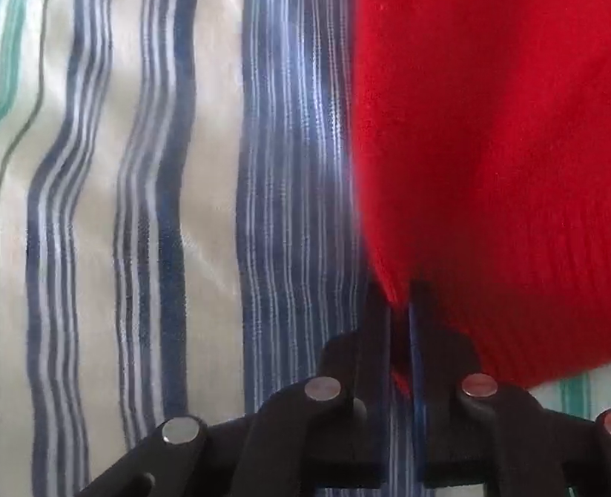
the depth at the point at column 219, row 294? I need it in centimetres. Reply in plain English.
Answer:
I'd estimate 11 centimeters.
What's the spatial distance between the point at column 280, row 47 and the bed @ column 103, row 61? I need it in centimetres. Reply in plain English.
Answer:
Roughly 6 centimeters.
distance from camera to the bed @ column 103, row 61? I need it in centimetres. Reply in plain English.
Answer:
12 centimeters or so.
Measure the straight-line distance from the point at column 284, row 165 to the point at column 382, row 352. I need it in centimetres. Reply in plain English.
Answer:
5 centimeters or so.
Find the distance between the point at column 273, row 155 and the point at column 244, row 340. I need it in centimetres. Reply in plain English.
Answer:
Approximately 5 centimeters.
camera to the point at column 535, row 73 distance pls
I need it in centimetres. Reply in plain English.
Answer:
It's about 10 centimeters away.
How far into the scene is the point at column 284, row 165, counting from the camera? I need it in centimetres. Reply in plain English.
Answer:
11 centimeters from the camera.
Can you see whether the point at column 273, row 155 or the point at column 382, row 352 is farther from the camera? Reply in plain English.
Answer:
The point at column 273, row 155 is further away.
